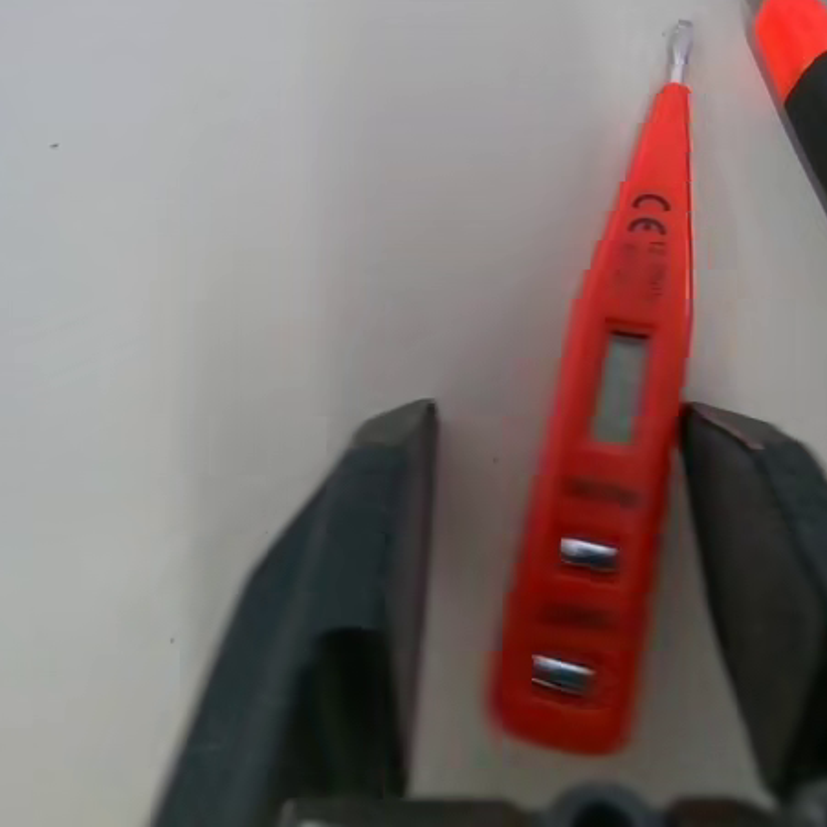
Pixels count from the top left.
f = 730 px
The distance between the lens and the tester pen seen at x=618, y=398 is 9.3 centimetres.
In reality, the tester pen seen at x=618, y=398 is 1.6 centimetres wide.
